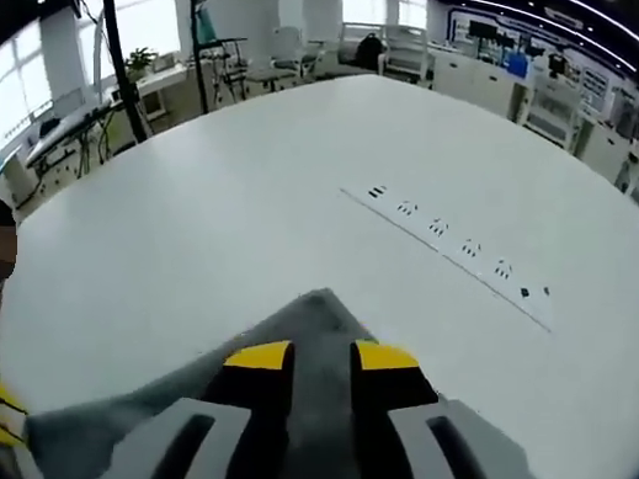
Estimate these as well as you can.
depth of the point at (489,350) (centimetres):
16.2
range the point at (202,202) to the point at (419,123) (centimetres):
42.3
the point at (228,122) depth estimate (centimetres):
48.6
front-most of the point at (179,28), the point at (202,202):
point at (202,202)
